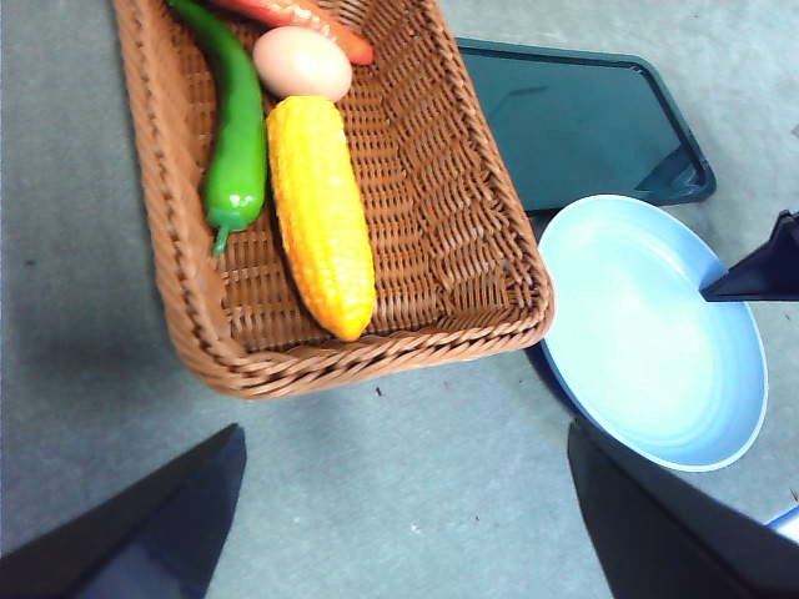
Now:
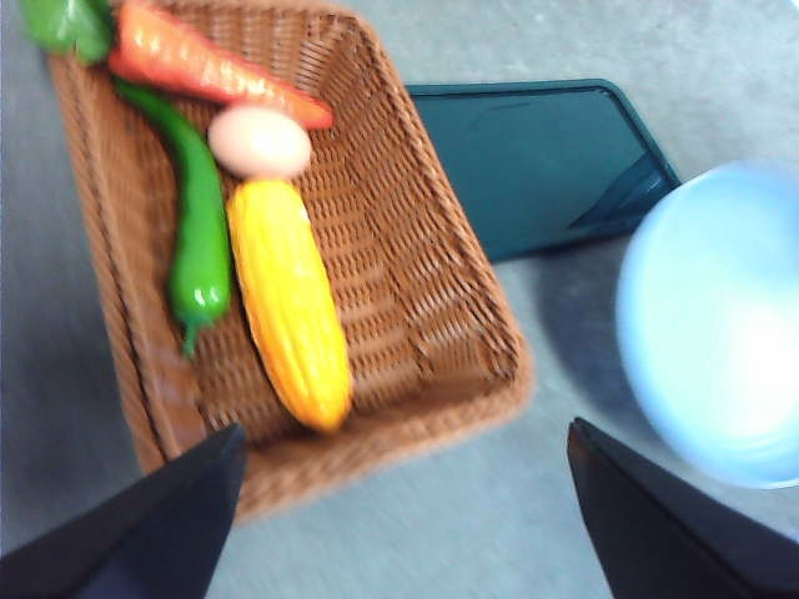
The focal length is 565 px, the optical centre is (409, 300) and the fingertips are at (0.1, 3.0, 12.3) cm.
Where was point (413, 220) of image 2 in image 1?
[447, 157]
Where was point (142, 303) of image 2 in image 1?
[182, 196]
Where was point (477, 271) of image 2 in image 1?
[508, 206]
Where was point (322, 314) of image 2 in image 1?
[353, 224]
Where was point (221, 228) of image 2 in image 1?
[260, 138]
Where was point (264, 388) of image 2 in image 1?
[287, 296]
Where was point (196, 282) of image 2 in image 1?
[232, 184]
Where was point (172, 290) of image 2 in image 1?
[208, 192]
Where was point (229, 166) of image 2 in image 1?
[270, 85]
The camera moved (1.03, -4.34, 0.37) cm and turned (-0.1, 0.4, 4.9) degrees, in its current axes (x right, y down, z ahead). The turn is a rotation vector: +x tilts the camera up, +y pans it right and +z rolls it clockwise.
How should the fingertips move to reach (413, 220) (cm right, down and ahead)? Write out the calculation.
In image 1: (447, 157)
Lens distortion: small
With the camera's turn undone = (447, 157) rotated by (0.1, -0.4, -4.9) degrees = (431, 153)
Shift in y = 153 - 220 = -67 px
Pixels from centre = 153 - 300 = -147 px
Depth = (focal length * move down - pixels from centre * move ahead) / shift = (565 * (-4.34) - (-147) * 0.37) / (-67) = (-2452.1 - (-54.39)) / (-67) = -2397.71 / (-67) = 35.8 cm
Right of the camera = (x - centre x) * depth / focal length = (413 - 409) * 35.8 / 565 = 0.3 cm
Down from the camera = (y - centre y) * depth / focal length = (220 - 300) * 35.8 / 565 = -5.1 cm
Offset = (right, down, depth) - fingertips = (0.3, -5.1, 35.8) - (0.1, 3.0, 12.3) = (0.2, -8.1, 23.5) cm
Is that point where the fingertips would close? no
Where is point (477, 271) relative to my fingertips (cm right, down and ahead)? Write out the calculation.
In image 1: (508, 206)
Lens distortion: small
With the camera's turn undone = (508, 206) rotated by (0.1, -0.4, -4.9) degrees = (496, 197)
Shift in y = 197 - 271 = -74 px
Pixels from centre = 197 - 300 = -103 px
Depth = (focal length * move down - pixels from centre * move ahead) / shift = (565 * (-4.34) - (-103) * 0.37) / (-74) = (-2452.1 - (-38.11)) / (-74) = -2413.99 / (-74) = 32.6 cm
Right of the camera = (x - centre x) * depth / focal length = (477 - 409) * 32.6 / 565 = 3.9 cm
Down from the camera = (y - centre y) * depth / focal length = (271 - 300) * 32.6 / 565 = -1.7 cm
Offset = (right, down, depth) - fingertips = (3.9, -1.7, 32.6) - (0.1, 3.0, 12.3) = (3.8, -4.7, 20.3) cm
Is that point where the fingertips would close? no
